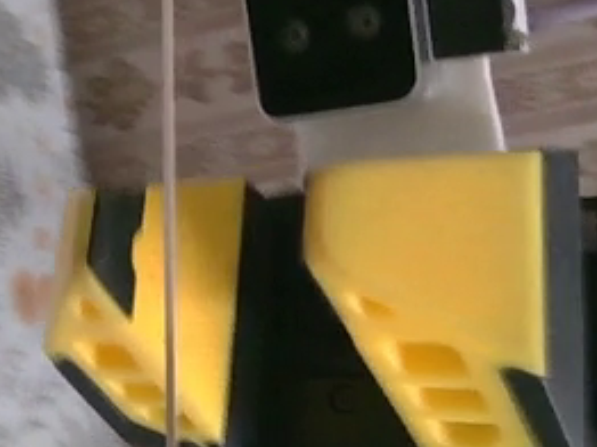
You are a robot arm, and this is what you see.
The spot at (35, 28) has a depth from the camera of 27.3 in.
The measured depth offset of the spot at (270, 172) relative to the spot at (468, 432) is 24.5 in.
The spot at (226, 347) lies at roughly 7.2 in from the camera.
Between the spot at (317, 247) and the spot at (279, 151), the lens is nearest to the spot at (317, 247).
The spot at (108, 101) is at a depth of 31.7 in.
